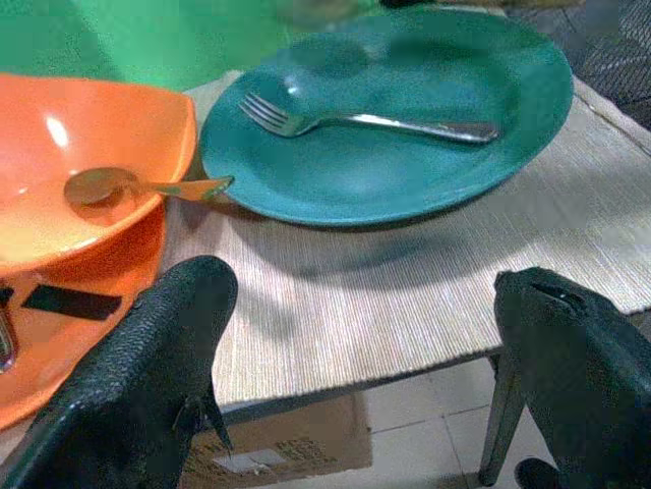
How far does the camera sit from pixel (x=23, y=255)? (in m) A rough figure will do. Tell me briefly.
The distance from the camera to pixel (x=23, y=255) is 0.24 m.

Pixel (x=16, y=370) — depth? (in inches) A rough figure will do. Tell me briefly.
The range from the camera to pixel (x=16, y=370) is 9 in.

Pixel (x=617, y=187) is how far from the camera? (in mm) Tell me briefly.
Relative to the camera, pixel (x=617, y=187) sits at a depth of 206 mm.

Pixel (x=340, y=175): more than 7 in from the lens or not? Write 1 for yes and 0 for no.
1

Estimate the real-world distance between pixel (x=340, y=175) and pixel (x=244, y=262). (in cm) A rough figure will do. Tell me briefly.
The Euclidean distance from pixel (x=340, y=175) to pixel (x=244, y=262) measures 8 cm.

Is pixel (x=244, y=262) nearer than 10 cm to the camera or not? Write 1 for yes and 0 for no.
0

